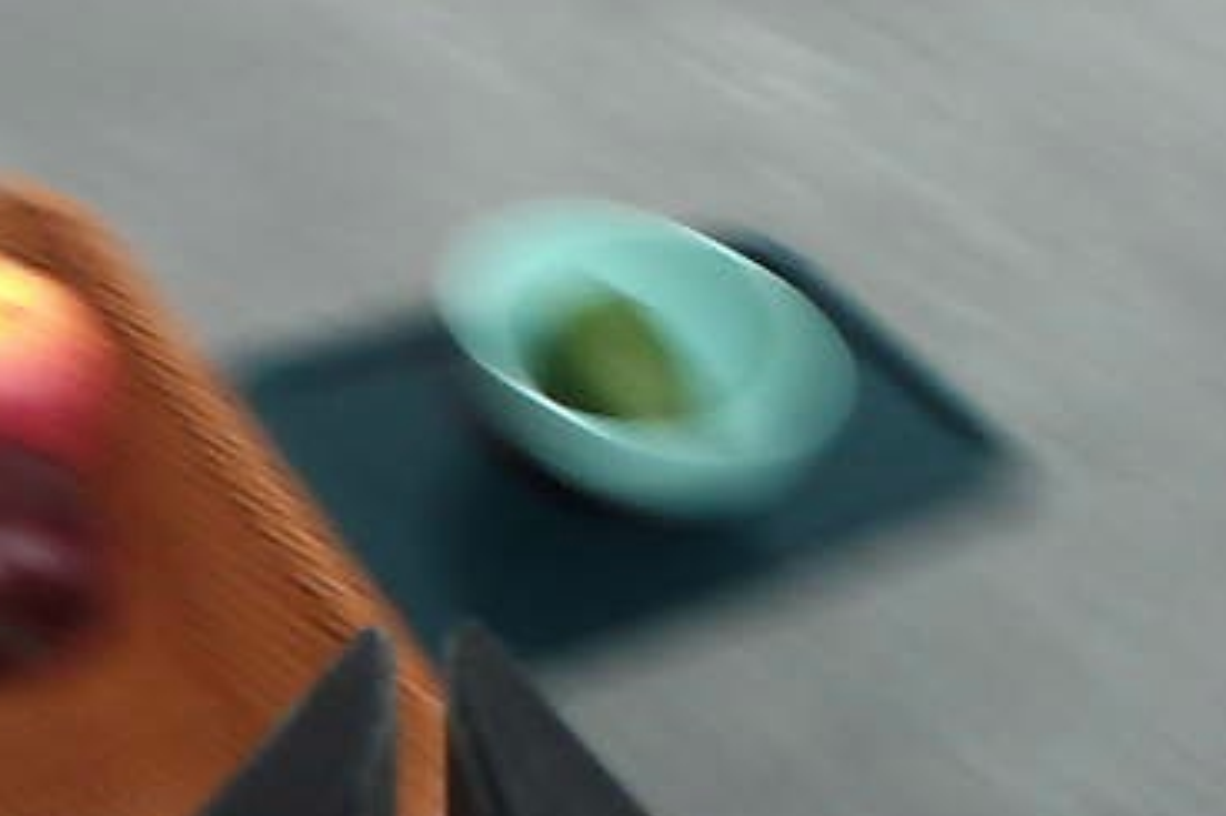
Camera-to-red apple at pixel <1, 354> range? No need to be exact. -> The depth is 18 inches.
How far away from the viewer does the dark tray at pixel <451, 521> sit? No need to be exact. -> It's 20 inches away.
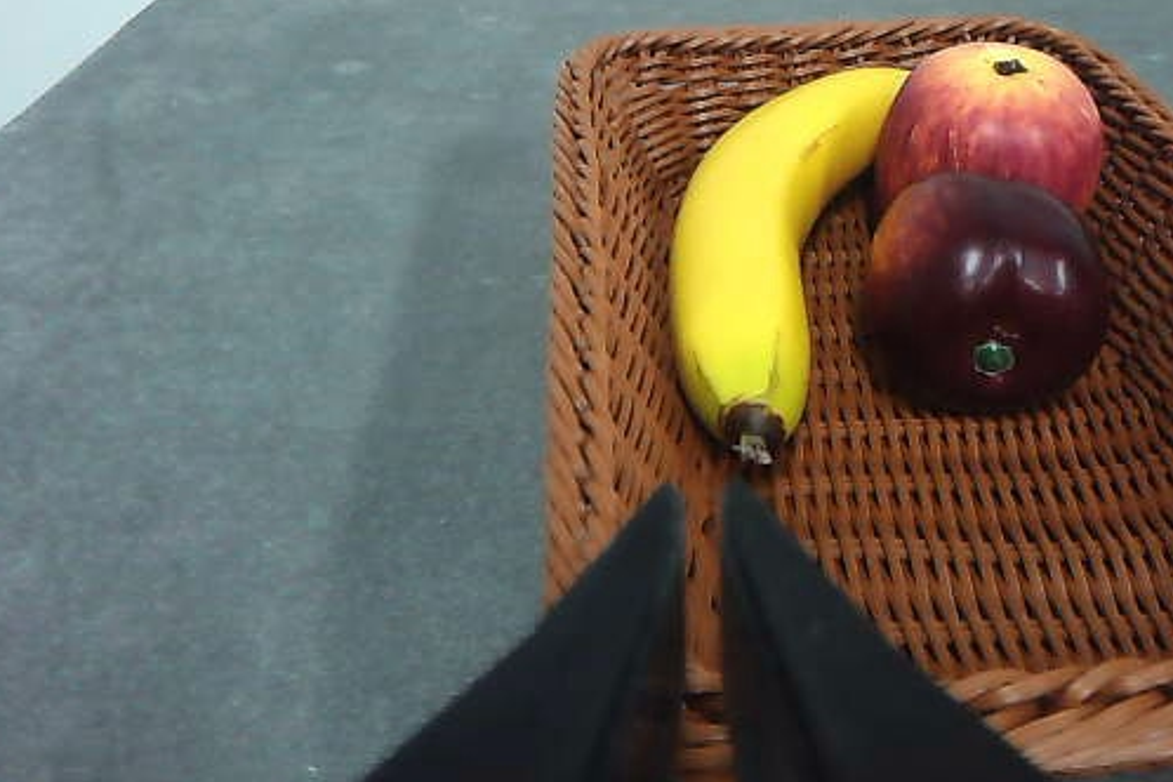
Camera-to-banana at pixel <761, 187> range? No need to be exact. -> The depth is 13 inches.
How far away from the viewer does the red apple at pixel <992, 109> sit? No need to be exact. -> It's 13 inches away.
